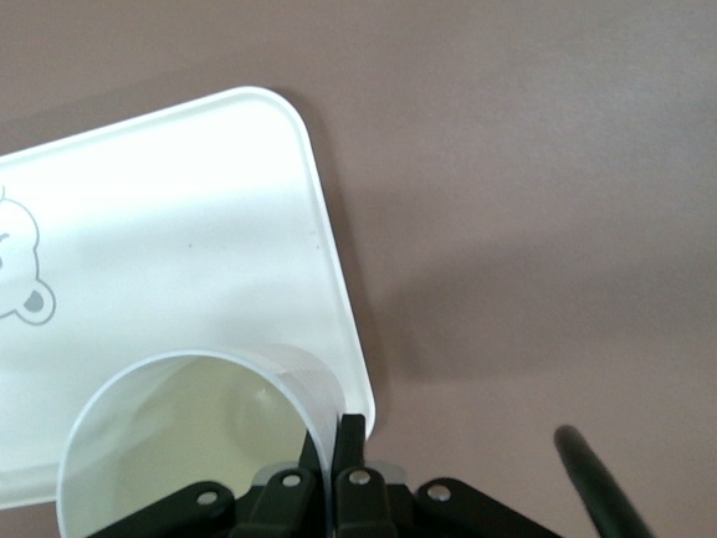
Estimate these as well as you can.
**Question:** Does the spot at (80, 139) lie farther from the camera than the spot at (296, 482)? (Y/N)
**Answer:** Y

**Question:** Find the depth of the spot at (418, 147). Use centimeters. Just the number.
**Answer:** 25.9

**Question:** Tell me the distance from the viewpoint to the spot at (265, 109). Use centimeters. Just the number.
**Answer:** 26.0

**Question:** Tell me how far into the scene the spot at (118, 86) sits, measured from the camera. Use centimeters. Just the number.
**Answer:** 27.6

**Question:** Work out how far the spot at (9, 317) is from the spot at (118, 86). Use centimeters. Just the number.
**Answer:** 16.9

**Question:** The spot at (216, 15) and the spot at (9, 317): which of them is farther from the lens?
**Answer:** spot at (9, 317)

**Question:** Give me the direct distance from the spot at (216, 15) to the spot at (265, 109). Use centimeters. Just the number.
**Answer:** 5.9

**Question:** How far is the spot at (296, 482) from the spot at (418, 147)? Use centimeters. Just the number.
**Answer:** 19.0

